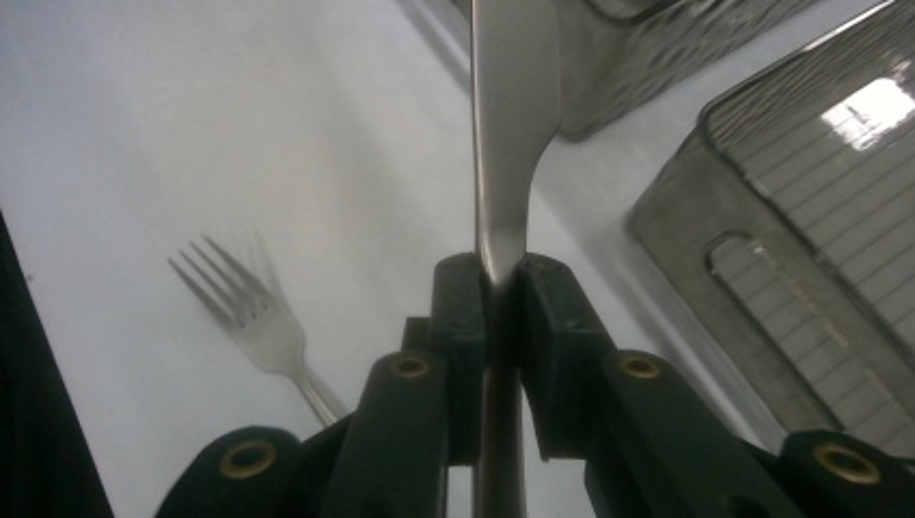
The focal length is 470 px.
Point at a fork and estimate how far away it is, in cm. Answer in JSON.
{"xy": [255, 318], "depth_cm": 20.0}
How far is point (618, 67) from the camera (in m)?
0.176
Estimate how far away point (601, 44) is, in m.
0.163
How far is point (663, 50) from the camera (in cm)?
18.6
